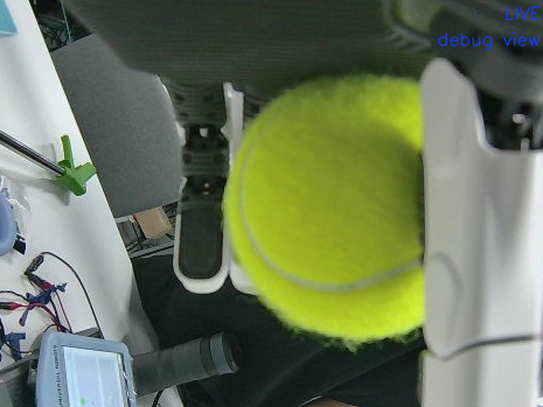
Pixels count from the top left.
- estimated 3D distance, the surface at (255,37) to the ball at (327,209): 3.6 cm
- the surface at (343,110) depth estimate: 10.1 cm
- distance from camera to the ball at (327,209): 10.6 cm
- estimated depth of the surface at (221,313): 101.8 cm
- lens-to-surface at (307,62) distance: 9.5 cm
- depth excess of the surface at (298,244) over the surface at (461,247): 2.9 cm
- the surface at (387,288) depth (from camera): 10.9 cm
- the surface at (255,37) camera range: 8.7 cm
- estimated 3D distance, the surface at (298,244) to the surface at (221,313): 93.6 cm
